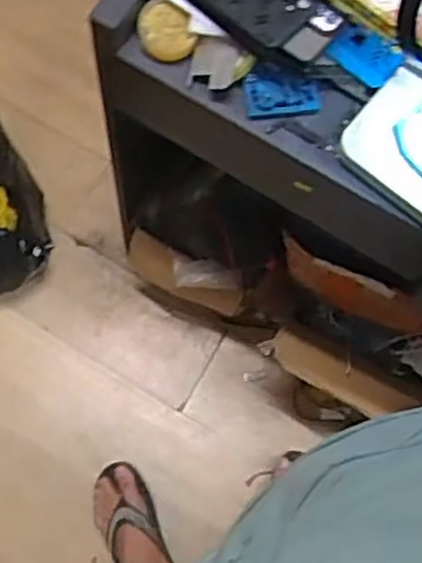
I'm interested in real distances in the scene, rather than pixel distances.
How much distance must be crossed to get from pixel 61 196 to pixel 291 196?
806 mm

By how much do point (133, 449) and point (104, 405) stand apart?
3.87 inches

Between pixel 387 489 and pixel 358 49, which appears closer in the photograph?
pixel 387 489

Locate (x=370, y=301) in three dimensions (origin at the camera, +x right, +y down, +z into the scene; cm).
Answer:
(23.9, 2.8, 120.1)

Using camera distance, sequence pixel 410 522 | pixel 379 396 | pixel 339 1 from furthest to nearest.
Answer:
1. pixel 379 396
2. pixel 339 1
3. pixel 410 522

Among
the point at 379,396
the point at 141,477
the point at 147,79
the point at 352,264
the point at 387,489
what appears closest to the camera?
the point at 387,489

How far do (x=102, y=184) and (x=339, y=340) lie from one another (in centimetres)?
59.7

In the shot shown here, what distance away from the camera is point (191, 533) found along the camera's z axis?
1.468 m

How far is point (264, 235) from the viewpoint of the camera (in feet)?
4.327

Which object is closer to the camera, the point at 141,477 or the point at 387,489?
the point at 387,489

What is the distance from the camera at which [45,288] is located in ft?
5.076

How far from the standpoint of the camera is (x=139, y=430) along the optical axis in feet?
4.942

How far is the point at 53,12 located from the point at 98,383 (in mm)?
890

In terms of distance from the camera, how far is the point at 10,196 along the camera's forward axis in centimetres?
143.7

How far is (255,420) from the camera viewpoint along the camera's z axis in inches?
59.73

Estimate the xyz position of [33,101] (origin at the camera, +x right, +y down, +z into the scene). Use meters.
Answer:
(-0.395, -0.400, 1.700)

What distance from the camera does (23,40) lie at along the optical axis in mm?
1748

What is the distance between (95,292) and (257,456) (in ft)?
1.443

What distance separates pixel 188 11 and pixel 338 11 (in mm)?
159

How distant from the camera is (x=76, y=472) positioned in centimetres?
148.2

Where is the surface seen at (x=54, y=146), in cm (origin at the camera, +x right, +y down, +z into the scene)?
(-33.9, -29.0, 166.0)

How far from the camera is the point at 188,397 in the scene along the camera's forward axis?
5.003 ft

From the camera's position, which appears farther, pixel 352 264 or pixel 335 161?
pixel 352 264
